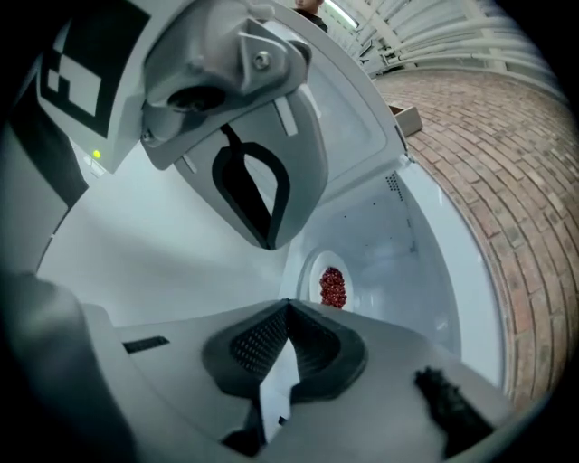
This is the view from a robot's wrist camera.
Please determine whether pixel 392,166 is closer to the camera than pixel 311,182. Write 1 for yes and 0 for no.
Answer:
0
Of pixel 196,315 and the plate at 315,271, which sits deeper in the scene?
Answer:
The plate at 315,271
Estimate the true distance between pixel 196,315 and the plate at 315,271.
Answer:
6.7 in
am i right that pixel 204,231 is further from camera than pixel 403,268
Write 1 for yes and 0 for no.
Answer:
0
Please tell me the depth of pixel 370,213 as seen from the camera.
Answer:
9.0 in
How far is pixel 169,231 from where the picture was taken?
Answer:
5.4 in
